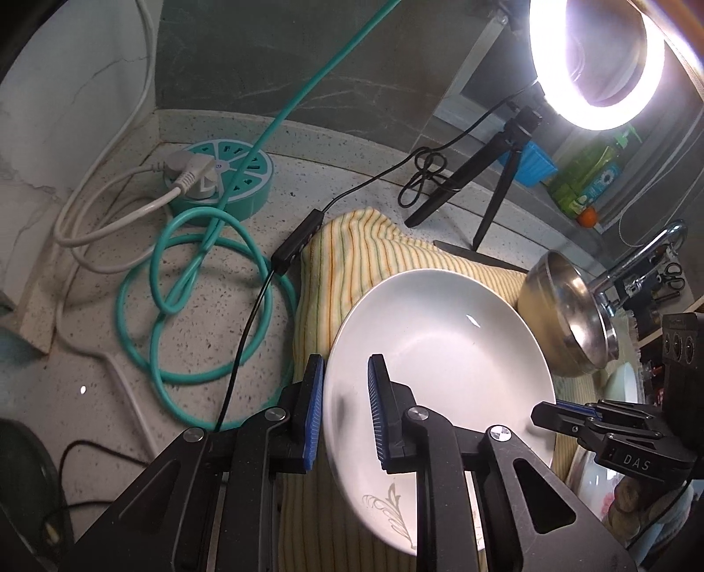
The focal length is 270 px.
Q: how about the white plate at pixel (440, 378), is it farther than 20 centimeters from the camera
A: no
Q: How distant is the teal round power strip at pixel (224, 180) from the white plate at pixel (440, 378) (cm)?
A: 24.9 centimeters
Q: what depth is the teal round power strip at pixel (224, 180) at
(in cm)
A: 22.1 centimeters
Q: Out of point (367, 431) and the striped yellow cloth at pixel (352, 251), which one is the farther away?
A: the striped yellow cloth at pixel (352, 251)
Q: Estimate the camera's range to the black tripod at pixel (497, 195). (in cm)
A: 27.4 centimeters
Q: Who's closer to the camera, point (220, 318) or point (267, 200)?
A: point (220, 318)
